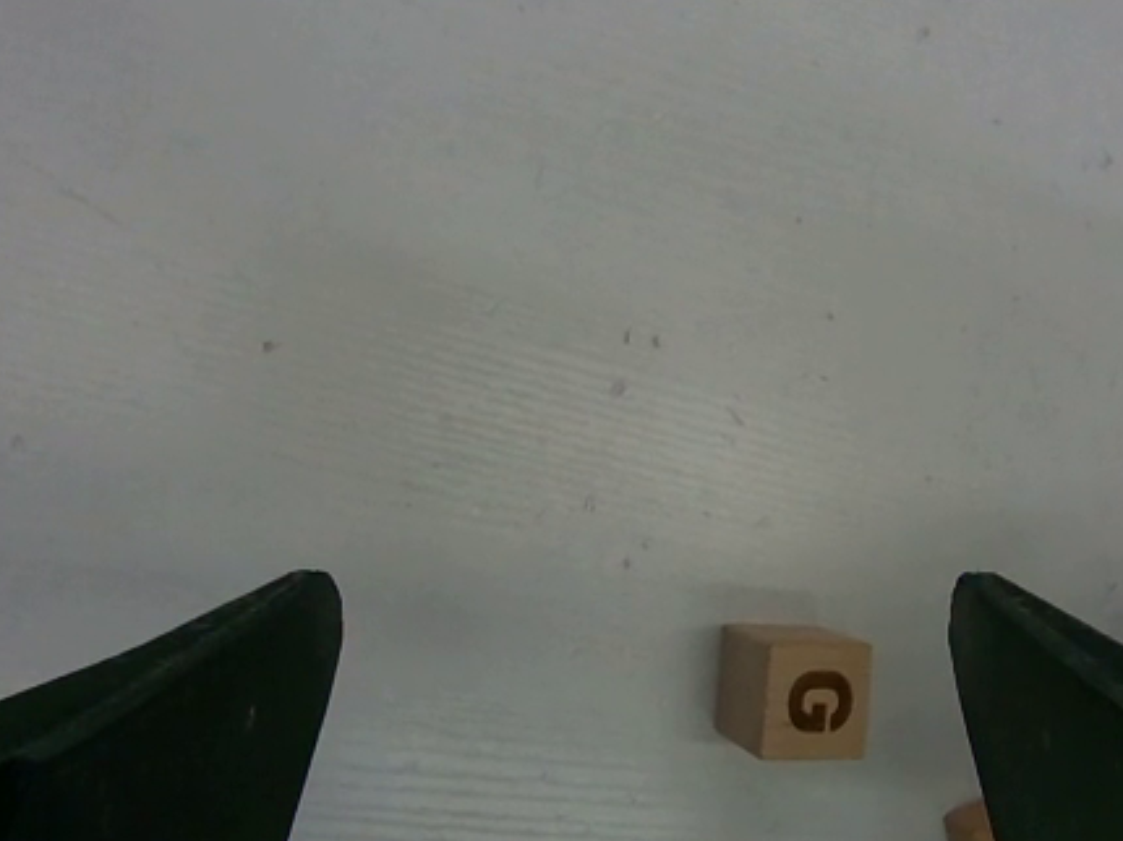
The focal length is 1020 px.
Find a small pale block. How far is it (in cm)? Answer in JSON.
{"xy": [792, 701], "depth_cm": 25.4}
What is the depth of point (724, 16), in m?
0.275
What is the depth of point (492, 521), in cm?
25.3
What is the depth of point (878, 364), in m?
0.294
